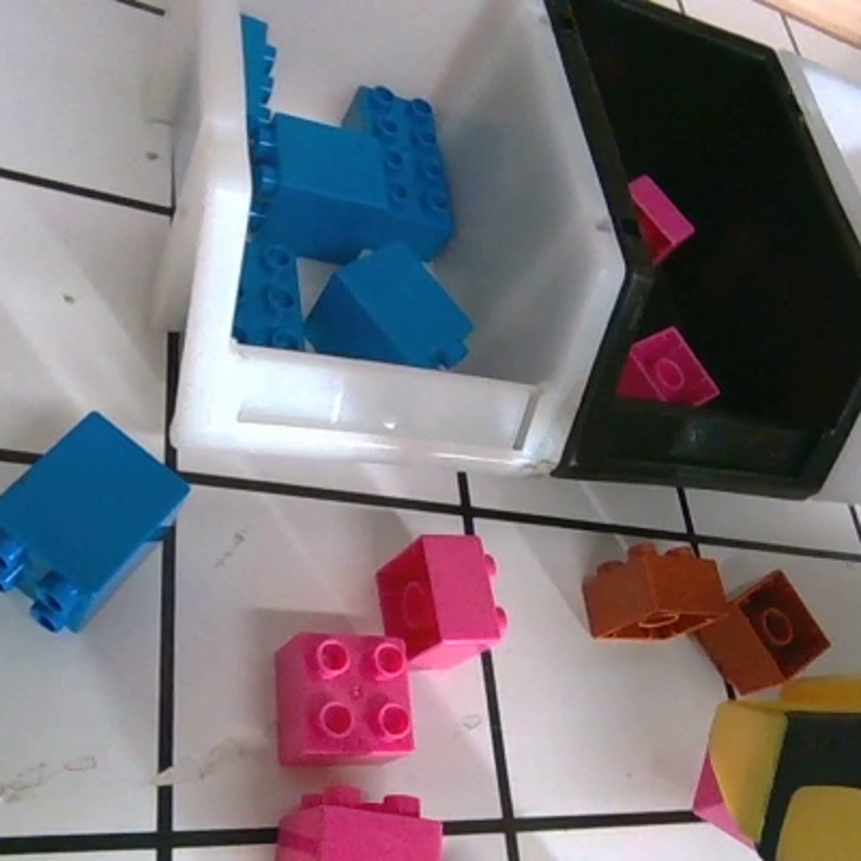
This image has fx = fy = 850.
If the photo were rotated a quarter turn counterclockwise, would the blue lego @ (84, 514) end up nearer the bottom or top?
bottom
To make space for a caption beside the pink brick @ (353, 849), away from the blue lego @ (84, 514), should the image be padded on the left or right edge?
right
